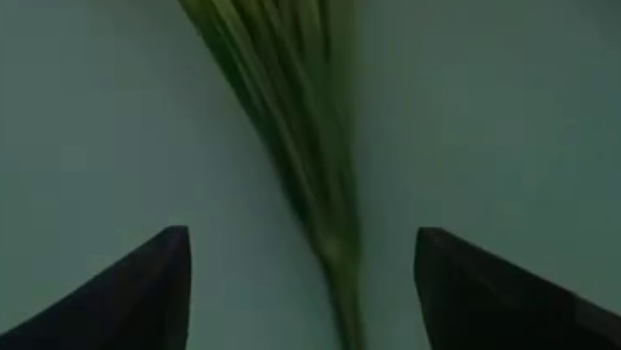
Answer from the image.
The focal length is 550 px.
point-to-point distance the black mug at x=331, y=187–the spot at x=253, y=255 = not in this picture
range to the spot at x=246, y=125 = 18.0 centimeters
